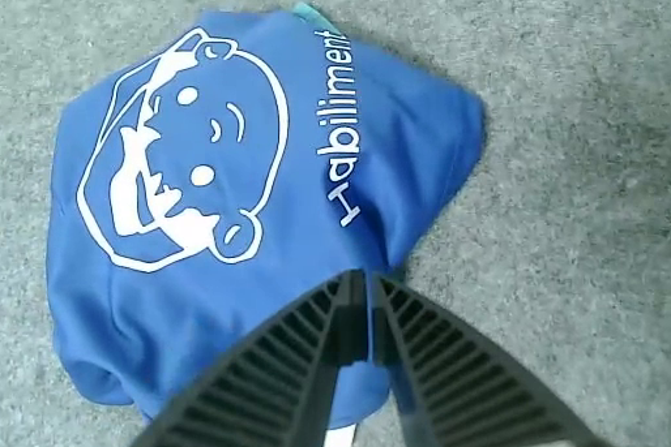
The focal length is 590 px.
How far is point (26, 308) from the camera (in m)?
0.383
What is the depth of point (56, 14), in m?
0.437
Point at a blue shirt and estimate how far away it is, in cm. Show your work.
Location: (248, 200)
Edge pixels: (48, 295), (416, 69)
Span in the image = √((416 - 48)² + (295 - 69)²) = 432 px
Real span ≈ 22.4 cm
Depth = focal length × real span / span in the image = 590 × 22.4 / 432 = 30.6 cm
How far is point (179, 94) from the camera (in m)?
0.304
